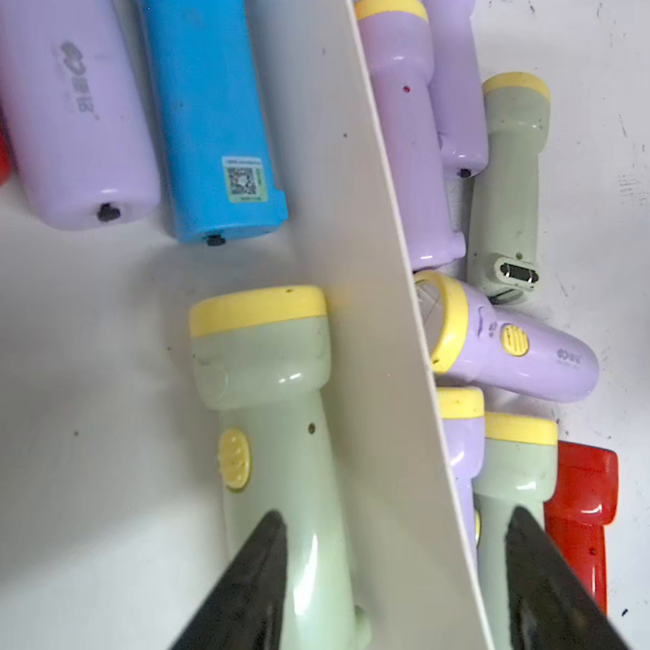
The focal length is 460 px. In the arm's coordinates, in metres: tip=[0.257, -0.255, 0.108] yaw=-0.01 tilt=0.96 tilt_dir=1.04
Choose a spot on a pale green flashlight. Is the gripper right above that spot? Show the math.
Pale green flashlight: pixel (273, 407)
Spot straight below the gripper: (289, 497)
Offset right in the image ≈ -0.007 m
Offset up in the image ≈ 0.025 m
Image right, in the arm's axes = (cos(yaw), sin(yaw)) = (cos(-0.01), sin(-0.01)) = (1.000, -0.010)
Image up, in the arm's axes = (-sin(yaw), cos(yaw)) = (0.010, 1.000)
Move = offset right × image right + offset up × image up = -0.007 × (1.000, -0.010) + 0.025 × (0.010, 1.000) = (-0.007, 0.025) m
New position = tip + move = (0.257, -0.255) + (-0.007, 0.025) = (0.250, -0.230) m
Length of the move = √((-0.007)² + 0.025²) = 0.026 m
Lined up (within 0.02 m)? 0.026 ≥ 0.02, so no
